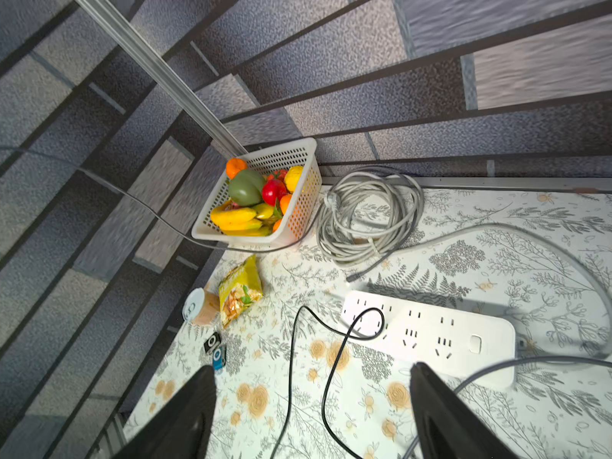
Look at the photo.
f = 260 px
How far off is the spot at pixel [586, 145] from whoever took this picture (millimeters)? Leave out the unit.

342

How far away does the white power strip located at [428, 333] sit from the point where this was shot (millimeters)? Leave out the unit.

341

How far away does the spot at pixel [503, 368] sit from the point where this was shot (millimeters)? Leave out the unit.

282

